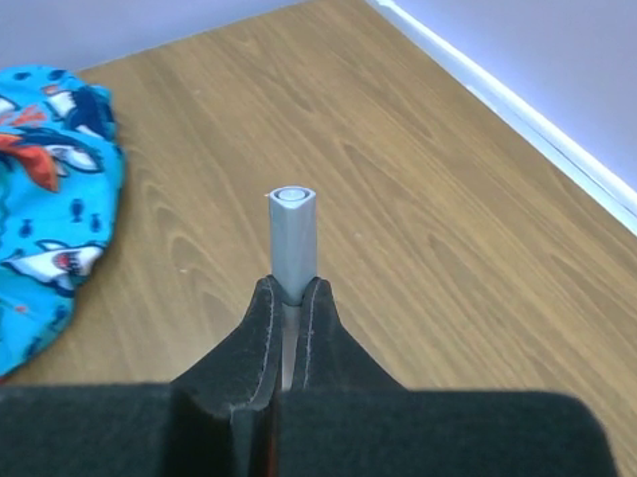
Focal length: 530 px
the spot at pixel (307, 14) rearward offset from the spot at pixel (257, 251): 8in
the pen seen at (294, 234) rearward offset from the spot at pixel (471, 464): 4in
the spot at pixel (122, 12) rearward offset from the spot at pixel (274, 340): 18in
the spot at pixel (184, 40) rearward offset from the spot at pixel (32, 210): 7in
